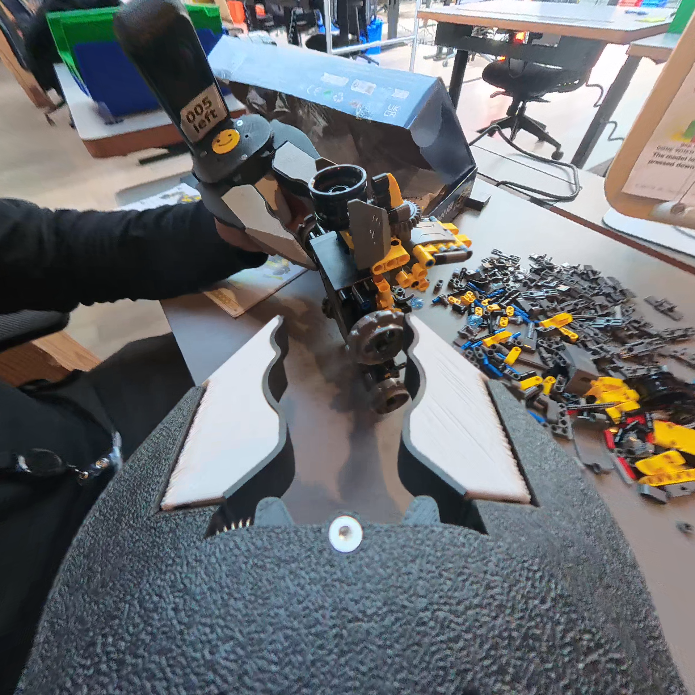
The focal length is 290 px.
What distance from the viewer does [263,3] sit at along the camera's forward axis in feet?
9.561

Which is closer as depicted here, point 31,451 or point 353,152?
point 31,451

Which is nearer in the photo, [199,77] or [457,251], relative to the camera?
[457,251]

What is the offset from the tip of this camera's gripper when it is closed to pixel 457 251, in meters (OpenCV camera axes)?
(0.070, -0.047, 0.032)

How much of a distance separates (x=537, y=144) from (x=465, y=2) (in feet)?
8.108

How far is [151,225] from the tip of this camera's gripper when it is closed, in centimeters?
30.5

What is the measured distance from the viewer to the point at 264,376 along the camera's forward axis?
0.094 meters

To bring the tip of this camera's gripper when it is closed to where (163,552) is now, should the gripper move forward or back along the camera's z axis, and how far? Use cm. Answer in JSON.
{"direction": "back", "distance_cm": 10.0}

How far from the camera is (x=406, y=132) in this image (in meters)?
0.262

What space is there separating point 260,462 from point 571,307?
0.390 meters

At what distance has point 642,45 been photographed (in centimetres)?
108.2

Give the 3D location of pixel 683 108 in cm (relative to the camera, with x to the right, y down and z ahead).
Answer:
(36.0, -25.6, 31.2)

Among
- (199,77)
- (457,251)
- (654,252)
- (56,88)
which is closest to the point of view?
(457,251)

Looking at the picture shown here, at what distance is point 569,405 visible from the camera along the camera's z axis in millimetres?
268

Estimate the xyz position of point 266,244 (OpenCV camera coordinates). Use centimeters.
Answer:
(-5.9, -7.6, 21.3)

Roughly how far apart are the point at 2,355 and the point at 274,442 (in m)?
1.019

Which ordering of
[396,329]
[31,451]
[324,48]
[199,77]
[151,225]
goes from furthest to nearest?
[324,48], [151,225], [31,451], [199,77], [396,329]

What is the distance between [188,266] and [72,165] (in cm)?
322.5

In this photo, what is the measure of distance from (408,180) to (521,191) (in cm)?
25.3

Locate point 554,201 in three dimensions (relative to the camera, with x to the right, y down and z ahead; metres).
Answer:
(0.348, -0.247, 0.491)

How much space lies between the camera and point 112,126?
550 mm

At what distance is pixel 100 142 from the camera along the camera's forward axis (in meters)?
0.514

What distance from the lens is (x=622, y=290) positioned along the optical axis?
0.348 m

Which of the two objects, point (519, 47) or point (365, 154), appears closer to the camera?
point (365, 154)

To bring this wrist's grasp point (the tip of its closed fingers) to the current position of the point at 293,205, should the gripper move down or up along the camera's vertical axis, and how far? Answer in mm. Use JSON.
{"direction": "up", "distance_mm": 117}

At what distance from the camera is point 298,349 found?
32.3 centimetres

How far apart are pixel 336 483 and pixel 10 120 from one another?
5325mm
